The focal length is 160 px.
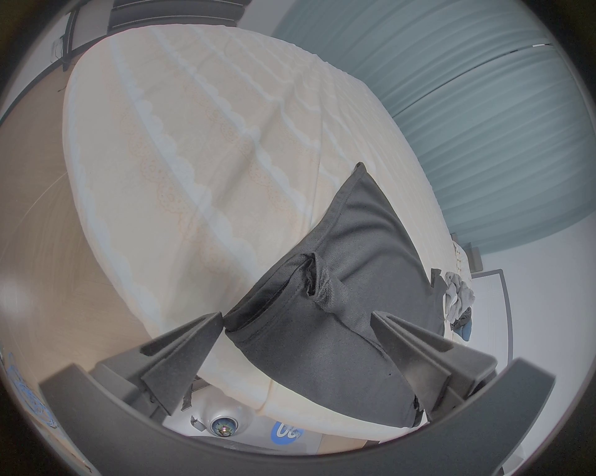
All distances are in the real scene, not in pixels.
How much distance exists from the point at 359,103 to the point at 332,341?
67.6 cm

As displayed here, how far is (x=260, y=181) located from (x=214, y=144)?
0.180 feet

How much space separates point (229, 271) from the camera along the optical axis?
0.11 meters

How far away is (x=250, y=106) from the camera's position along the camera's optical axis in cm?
15.5

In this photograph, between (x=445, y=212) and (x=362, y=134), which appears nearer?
(x=362, y=134)

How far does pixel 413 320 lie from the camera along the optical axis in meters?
0.26

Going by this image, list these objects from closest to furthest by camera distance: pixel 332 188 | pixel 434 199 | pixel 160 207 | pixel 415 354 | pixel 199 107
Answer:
pixel 415 354 < pixel 160 207 < pixel 199 107 < pixel 332 188 < pixel 434 199

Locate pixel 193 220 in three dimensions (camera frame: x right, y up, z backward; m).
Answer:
(-0.074, 0.013, -0.103)

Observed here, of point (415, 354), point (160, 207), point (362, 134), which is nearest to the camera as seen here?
point (415, 354)

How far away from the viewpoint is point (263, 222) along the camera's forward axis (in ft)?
0.44

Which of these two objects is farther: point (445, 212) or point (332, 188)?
point (445, 212)

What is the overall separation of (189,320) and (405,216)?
1.434 feet

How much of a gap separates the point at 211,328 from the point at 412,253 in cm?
36.9

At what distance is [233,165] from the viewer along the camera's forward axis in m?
0.13

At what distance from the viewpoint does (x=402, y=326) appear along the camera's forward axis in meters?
0.07

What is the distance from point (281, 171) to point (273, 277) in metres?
0.10

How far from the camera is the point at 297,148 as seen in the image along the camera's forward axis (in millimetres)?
180

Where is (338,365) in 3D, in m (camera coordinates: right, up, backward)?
(0.043, -0.134, -0.138)

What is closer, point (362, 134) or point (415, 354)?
point (415, 354)

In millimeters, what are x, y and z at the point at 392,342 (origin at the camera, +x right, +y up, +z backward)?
(49, -54, -67)

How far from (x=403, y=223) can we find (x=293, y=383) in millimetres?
362

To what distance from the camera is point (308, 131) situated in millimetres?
201

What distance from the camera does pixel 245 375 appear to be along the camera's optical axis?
98 mm
